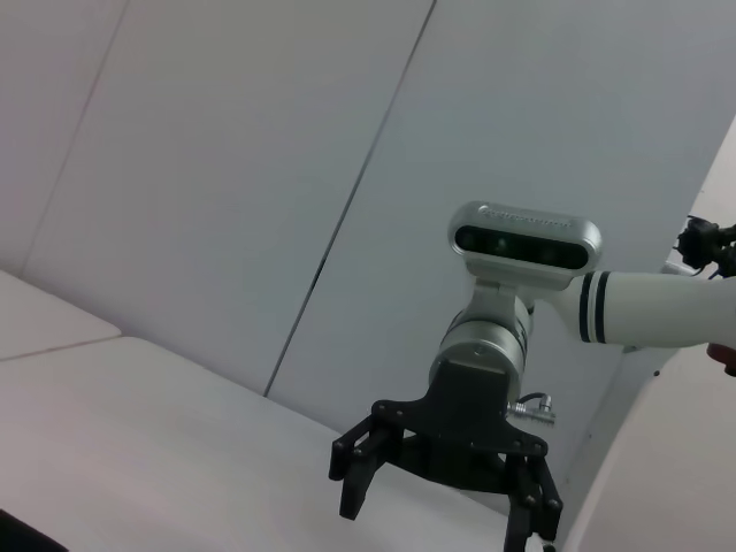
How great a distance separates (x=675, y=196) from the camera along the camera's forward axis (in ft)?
2.681

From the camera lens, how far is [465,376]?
418mm

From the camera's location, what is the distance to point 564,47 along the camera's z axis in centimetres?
82.8

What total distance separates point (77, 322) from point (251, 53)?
1.306 feet

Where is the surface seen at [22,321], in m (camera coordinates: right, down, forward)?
(-0.376, 0.046, 0.787)

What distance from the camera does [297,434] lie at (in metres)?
0.814

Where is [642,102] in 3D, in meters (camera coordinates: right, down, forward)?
(0.326, -0.205, 0.817)

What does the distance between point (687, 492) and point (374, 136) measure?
199.5cm

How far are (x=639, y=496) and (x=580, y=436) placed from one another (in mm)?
1715

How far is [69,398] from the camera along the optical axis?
0.653 meters

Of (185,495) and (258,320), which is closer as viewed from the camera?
(185,495)

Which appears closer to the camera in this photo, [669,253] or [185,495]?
[185,495]

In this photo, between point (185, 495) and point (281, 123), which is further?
point (281, 123)

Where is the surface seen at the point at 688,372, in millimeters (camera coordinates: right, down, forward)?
(1064, 299, 2296)

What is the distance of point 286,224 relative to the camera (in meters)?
0.889

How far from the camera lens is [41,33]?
3.023ft

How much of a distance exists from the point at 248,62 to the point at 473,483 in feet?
2.113

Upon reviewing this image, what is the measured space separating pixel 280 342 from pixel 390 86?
1.143ft

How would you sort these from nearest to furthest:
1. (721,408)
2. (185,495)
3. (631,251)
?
1. (185,495)
2. (631,251)
3. (721,408)

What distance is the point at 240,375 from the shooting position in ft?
2.972

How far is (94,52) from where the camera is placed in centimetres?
91.3

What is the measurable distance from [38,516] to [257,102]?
57.5 centimetres

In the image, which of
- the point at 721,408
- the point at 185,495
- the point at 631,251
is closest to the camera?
the point at 185,495
